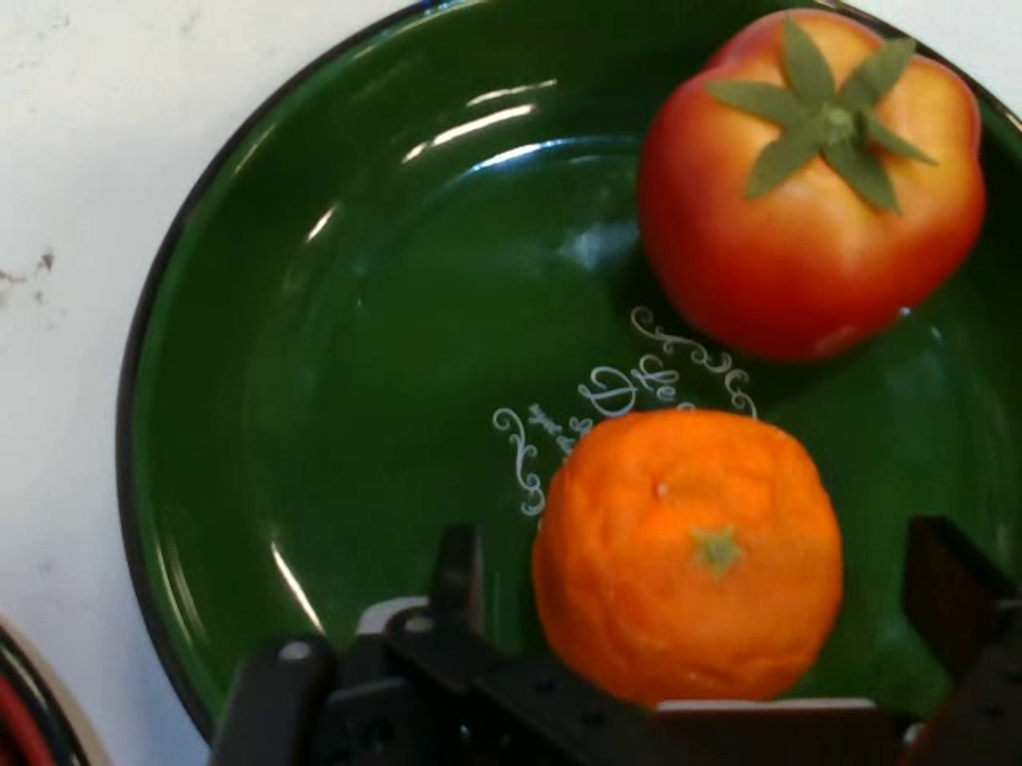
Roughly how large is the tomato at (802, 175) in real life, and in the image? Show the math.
Actual size: about 6.7 cm
Edges: (705, 67), (918, 303)
Size in pixels = sqrt((918 - 705)^2 + (303 - 67)^2) = 318 px
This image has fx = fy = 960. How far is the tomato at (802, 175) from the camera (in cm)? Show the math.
Distance = focal length * actual size / size in pixels = 960 * 6.7 / 318 = 20.2 cm
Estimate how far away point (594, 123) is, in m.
0.260
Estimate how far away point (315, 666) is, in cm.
11.8
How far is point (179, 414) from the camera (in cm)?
21.6
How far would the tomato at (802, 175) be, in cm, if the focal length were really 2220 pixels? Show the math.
Distance = focal length * actual size / size in pixels = 2220 * 6.7 / 318 = 46.8 cm
